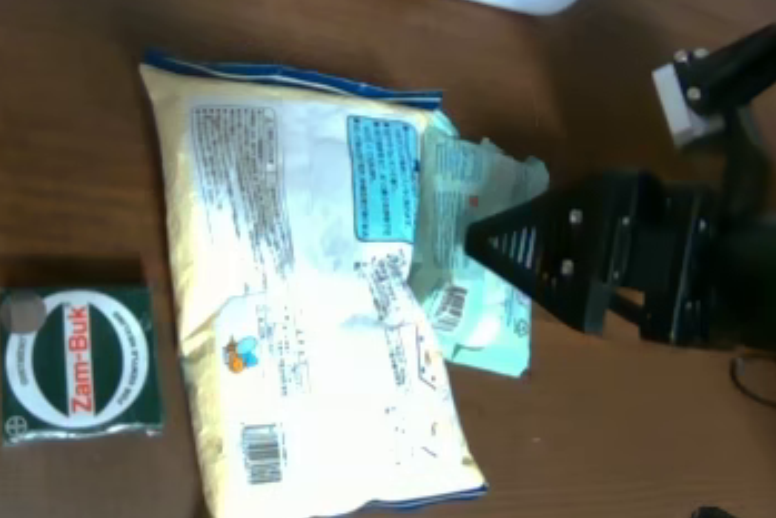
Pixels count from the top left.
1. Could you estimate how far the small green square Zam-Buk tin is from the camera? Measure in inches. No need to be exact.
12 in
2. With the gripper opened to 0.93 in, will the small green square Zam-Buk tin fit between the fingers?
no
